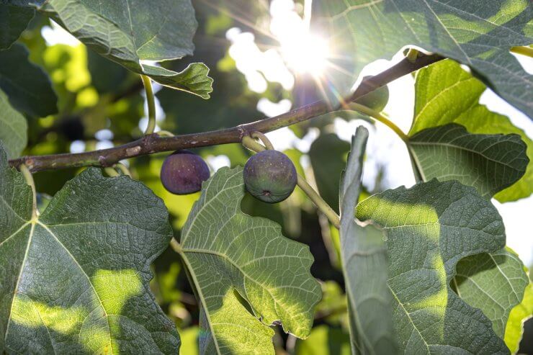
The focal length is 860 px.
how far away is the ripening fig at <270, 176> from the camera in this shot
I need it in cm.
63.6 centimetres
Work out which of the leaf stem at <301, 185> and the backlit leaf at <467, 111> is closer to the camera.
the leaf stem
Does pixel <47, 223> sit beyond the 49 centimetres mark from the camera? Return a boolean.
true
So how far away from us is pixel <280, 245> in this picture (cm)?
67.5 centimetres
